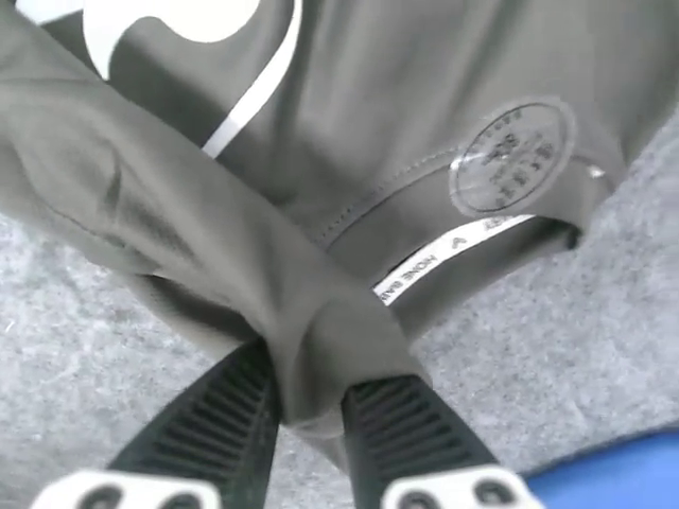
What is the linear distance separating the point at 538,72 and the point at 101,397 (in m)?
0.186

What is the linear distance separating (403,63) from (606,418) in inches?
6.56

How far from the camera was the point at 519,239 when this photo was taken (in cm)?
16.5

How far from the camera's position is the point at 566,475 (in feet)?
0.664

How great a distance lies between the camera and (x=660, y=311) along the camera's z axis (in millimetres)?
182

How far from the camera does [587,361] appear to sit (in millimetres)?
189

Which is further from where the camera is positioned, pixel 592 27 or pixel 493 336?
pixel 493 336

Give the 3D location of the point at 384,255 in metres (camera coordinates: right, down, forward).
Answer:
(0.017, 0.001, 0.162)

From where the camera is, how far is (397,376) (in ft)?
0.353

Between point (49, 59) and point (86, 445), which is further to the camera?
point (86, 445)

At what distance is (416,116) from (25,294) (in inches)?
5.60

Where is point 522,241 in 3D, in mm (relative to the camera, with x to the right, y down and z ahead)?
(64, -3, 166)

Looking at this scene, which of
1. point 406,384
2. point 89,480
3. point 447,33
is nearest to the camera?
point 89,480

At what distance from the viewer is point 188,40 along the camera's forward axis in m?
0.137

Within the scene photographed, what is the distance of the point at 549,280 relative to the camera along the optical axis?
0.174m

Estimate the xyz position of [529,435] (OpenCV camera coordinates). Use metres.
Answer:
(0.081, 0.077, 0.202)

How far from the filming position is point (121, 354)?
17.6 centimetres

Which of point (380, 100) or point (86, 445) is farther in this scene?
point (86, 445)

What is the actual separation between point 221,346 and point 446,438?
0.278ft

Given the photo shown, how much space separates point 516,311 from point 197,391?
0.124 meters

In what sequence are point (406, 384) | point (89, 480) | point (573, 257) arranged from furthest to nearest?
point (573, 257), point (406, 384), point (89, 480)

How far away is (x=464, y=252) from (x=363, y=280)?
0.036 metres

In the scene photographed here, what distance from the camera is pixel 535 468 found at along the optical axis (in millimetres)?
209
